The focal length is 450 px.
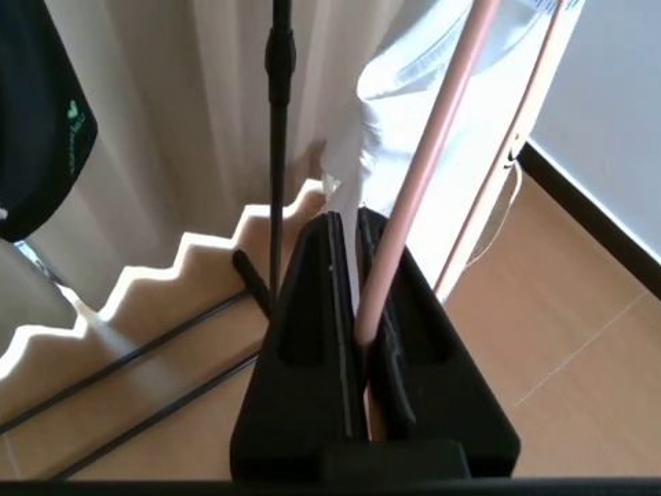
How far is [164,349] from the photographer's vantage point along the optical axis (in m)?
1.148

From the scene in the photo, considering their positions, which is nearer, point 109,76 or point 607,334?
point 109,76

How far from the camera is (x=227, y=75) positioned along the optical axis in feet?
2.938

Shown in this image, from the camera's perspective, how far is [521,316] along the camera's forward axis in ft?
4.326

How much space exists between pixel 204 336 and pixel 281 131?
74.3 centimetres

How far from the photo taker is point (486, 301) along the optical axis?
1.333 metres

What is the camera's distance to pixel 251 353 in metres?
1.167

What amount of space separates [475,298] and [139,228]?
936 millimetres

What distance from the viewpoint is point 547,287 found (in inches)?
54.25

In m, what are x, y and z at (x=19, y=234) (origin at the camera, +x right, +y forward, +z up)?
(-0.409, 0.577, 0.017)

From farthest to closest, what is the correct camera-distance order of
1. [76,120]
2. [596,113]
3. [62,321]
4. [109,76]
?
[596,113] → [62,321] → [109,76] → [76,120]

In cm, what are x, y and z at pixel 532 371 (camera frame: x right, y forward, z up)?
(54.2, 123.6, -33.2)

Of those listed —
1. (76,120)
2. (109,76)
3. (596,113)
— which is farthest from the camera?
(596,113)

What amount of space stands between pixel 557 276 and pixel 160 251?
1158 mm

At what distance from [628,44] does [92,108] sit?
1.238 meters

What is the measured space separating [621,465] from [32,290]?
1.409 metres

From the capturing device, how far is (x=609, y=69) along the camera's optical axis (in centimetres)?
121.1

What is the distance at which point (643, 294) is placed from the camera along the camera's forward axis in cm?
140.3

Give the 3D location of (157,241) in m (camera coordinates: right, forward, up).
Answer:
(-0.423, 1.088, 0.016)

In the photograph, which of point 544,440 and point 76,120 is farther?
point 544,440

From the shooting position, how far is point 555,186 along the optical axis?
150.4 centimetres

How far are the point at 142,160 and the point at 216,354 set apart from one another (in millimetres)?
530
